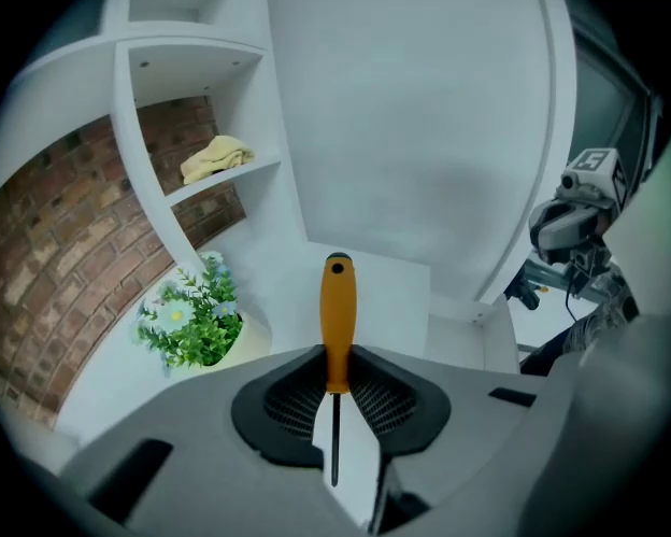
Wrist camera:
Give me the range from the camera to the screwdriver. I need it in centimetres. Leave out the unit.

10.9

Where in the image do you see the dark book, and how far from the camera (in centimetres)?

not in the image

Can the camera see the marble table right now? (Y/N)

N

